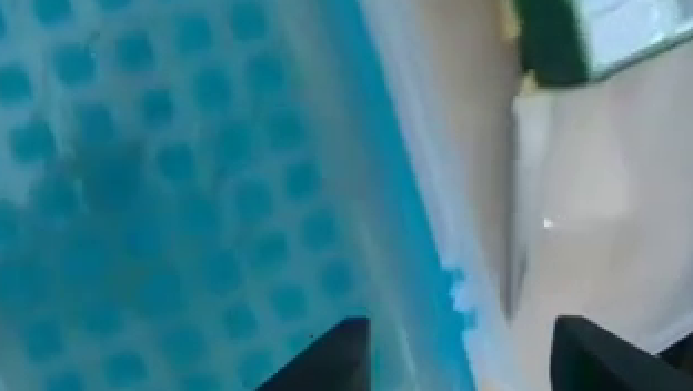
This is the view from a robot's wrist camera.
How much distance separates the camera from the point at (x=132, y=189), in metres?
~0.215 metres
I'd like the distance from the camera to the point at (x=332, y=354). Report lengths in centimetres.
~8.9 centimetres
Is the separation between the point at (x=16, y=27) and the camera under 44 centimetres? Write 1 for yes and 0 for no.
1
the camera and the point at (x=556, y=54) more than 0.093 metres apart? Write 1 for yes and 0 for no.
1
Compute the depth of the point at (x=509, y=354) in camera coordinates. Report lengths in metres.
~0.262 metres
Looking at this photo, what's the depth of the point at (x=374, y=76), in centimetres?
~22.8 centimetres
